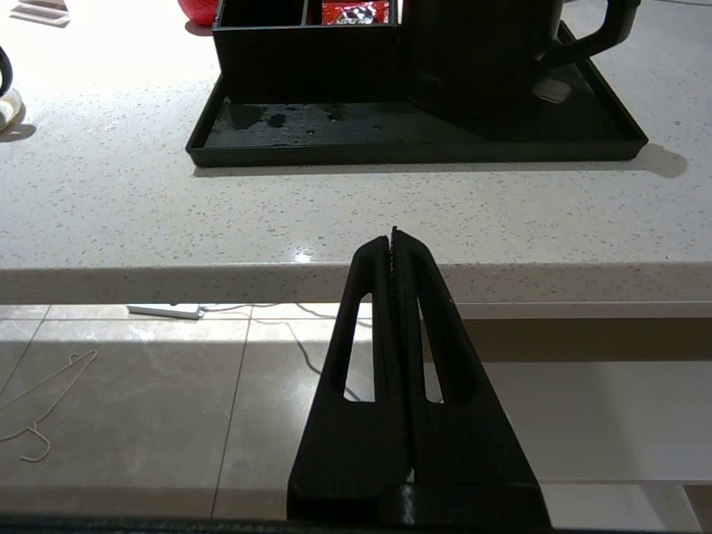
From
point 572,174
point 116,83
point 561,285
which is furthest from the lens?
point 116,83

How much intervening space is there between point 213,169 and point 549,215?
0.822ft

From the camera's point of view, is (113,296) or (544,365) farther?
(544,365)

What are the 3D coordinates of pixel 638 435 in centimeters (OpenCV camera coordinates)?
(28.8, 17.3, 49.1)

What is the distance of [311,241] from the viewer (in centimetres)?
31.4

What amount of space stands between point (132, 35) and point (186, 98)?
0.17 m

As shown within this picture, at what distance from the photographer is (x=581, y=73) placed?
43.3cm

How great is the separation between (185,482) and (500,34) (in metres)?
1.01

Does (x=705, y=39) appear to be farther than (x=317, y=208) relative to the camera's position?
Yes

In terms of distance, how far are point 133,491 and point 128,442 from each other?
0.10 m

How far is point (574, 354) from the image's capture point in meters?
0.55

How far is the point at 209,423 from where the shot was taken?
106.4 centimetres

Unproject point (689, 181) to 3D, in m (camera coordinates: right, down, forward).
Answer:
(0.237, -0.061, 0.342)

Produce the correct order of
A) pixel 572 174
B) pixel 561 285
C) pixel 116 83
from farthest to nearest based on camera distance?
pixel 116 83, pixel 572 174, pixel 561 285

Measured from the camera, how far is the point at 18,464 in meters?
1.01

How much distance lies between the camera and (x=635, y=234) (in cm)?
30.6

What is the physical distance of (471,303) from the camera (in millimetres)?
316

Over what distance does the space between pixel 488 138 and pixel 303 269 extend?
18.6cm

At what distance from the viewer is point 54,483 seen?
0.99 m

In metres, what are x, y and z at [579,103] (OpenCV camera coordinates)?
(0.185, -0.136, 0.400)

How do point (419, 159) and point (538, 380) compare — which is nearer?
point (419, 159)

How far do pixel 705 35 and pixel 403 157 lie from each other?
410 mm

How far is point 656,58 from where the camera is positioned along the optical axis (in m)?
0.48
